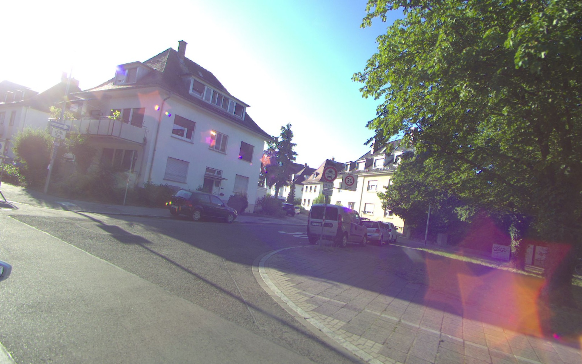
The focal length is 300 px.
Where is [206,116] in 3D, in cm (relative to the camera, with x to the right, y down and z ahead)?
(-627, -520, 2195)

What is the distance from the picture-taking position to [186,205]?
14.3 metres

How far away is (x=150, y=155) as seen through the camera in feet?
60.9

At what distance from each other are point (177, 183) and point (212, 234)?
35.9 ft

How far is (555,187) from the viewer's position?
302 inches

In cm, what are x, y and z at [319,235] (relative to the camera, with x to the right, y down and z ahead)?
(124, 194, 1337)

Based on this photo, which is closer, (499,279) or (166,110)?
(499,279)

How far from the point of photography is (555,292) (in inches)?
294

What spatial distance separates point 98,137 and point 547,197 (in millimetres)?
21342

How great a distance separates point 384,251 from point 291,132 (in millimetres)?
22854

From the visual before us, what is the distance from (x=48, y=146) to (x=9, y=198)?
8056 millimetres

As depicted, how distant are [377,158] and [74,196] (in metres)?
36.4

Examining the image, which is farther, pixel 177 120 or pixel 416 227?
pixel 416 227

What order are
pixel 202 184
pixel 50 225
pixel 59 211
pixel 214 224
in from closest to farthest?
pixel 50 225
pixel 59 211
pixel 214 224
pixel 202 184

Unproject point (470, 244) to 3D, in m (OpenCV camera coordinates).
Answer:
(15.32, 4.46, 25.69)

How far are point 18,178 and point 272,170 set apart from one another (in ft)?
68.2

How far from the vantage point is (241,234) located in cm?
1256

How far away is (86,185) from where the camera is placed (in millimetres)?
15072

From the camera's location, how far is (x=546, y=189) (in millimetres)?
8155

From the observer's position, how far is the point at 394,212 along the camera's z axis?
29723 mm

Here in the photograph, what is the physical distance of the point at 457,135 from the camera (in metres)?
8.84

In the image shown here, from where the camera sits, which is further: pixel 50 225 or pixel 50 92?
pixel 50 92

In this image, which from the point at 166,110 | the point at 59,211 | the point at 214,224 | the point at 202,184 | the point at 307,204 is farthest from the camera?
the point at 307,204
